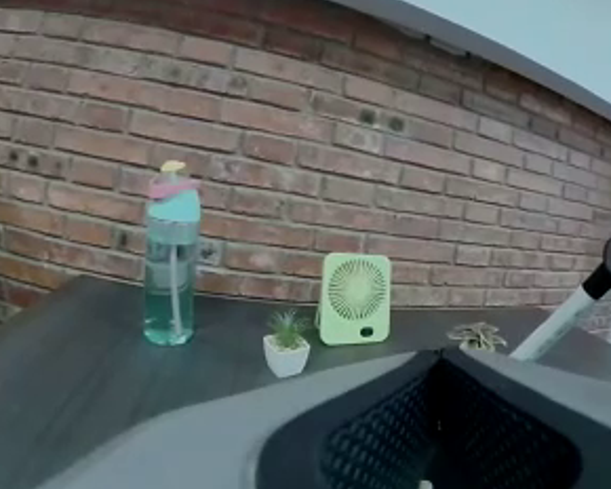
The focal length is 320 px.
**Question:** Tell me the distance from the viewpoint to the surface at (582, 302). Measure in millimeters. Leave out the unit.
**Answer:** 148

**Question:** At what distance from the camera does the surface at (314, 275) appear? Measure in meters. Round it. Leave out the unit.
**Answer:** 0.76

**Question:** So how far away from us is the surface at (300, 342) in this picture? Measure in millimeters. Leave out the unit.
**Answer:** 504

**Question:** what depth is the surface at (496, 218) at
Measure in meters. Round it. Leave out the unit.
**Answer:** 0.76

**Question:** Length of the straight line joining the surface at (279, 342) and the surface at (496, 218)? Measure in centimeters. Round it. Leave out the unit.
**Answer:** 64

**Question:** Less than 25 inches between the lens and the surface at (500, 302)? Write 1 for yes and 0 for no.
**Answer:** 0

